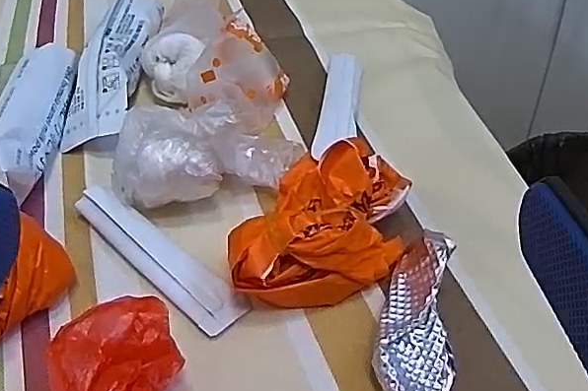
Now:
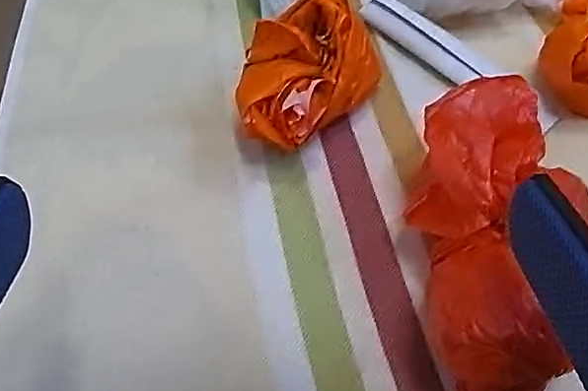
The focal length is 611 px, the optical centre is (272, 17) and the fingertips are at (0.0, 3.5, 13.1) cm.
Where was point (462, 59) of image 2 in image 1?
[152, 255]
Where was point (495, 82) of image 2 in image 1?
[118, 308]
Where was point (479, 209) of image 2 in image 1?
out of view
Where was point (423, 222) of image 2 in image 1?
out of view
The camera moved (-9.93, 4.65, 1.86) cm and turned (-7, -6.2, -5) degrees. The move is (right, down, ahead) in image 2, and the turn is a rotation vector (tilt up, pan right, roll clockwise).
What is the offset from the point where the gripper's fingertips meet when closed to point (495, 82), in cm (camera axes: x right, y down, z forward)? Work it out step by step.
In image 1: (118, 308)
Lens distortion: too large to triangulate
Depth by eye ≈ 16.5 cm
Right of the camera ≈ 6.4 cm
Down from the camera ≈ 1.9 cm
From the fingertips = (right, down, depth) - fingertips = (6.4, 1.9, 16.5) - (0.0, 3.5, 13.1) = (6.4, -1.6, 3.4) cm
Between the fingers? no
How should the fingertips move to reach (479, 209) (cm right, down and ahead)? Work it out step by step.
In image 1: out of view, so can't triangulate
Depth by eye ≈ 13.9 cm
Right of the camera ≈ 5.1 cm
Down from the camera ≈ 4.7 cm
From the fingertips = (right, down, depth) - fingertips = (5.1, 4.7, 13.9) - (0.0, 3.5, 13.1) = (5.1, 1.2, 0.8) cm
Between the fingers? no
